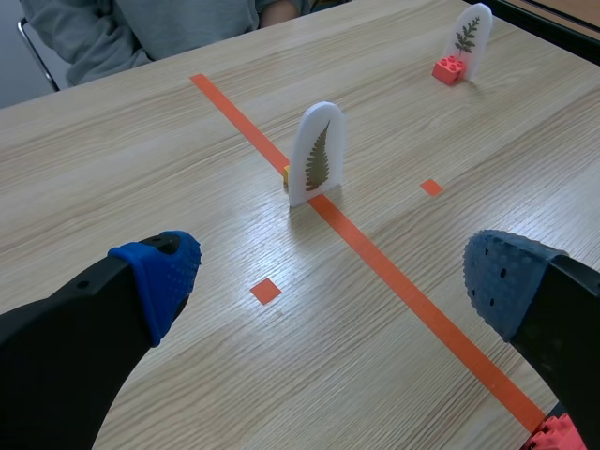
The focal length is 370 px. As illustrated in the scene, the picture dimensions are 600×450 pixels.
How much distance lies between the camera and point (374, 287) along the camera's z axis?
0.323 meters

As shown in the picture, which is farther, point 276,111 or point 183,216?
point 276,111

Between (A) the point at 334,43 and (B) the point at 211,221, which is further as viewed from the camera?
(A) the point at 334,43

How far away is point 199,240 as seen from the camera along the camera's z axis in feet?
1.121

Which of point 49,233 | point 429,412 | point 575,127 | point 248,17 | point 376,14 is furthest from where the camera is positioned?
point 248,17

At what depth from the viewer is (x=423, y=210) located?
37.3 centimetres

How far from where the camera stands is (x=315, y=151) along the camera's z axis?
32.8cm

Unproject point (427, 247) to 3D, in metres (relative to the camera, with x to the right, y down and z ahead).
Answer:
(0.118, 0.014, 0.349)

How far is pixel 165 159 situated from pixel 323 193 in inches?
6.89

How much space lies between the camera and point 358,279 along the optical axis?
326 mm

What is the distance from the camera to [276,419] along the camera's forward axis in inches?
10.28

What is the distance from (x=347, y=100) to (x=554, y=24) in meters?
0.438

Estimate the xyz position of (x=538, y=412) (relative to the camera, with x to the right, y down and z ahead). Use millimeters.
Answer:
(175, 134, 271)

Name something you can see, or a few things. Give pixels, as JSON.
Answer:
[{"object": "small yellow brick", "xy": [286, 172]}]

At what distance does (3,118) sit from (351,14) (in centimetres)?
50.6

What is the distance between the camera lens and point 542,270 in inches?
3.13

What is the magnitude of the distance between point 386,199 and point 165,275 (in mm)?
313

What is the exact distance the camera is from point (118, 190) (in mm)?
370
